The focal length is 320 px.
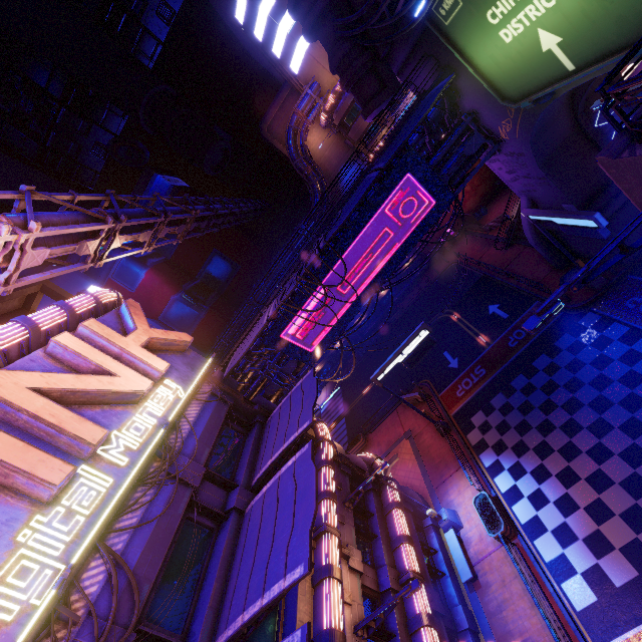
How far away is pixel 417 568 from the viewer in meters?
14.3

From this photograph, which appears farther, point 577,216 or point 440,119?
point 440,119

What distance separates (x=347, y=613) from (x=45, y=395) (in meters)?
12.3

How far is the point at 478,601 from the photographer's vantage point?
15414mm

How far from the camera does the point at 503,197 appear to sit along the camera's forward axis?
3781 cm

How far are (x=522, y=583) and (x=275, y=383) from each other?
55.2 feet

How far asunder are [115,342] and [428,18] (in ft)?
58.2

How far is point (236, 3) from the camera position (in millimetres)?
35156

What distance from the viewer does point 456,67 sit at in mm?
15453

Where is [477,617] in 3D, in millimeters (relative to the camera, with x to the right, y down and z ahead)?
(7367, 13909, 15062)

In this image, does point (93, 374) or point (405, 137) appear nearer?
point (93, 374)

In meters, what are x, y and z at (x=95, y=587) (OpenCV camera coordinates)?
(-5.34, 6.32, 7.61)

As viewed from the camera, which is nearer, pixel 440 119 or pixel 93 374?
pixel 93 374

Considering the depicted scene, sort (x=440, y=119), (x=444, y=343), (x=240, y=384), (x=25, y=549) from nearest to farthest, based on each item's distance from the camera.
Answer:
(x=25, y=549), (x=440, y=119), (x=240, y=384), (x=444, y=343)

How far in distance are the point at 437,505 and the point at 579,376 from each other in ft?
37.4

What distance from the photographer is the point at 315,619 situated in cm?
1044

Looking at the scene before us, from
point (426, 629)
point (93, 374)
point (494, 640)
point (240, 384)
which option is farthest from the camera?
point (240, 384)

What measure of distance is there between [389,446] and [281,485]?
19.7 metres

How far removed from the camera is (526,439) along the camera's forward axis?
18.4m

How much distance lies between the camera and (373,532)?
1605 centimetres

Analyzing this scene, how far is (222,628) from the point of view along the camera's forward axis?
8.30 metres

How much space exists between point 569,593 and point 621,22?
19617 millimetres

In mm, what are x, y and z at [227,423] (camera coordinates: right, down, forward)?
(-4625, 5070, 15828)
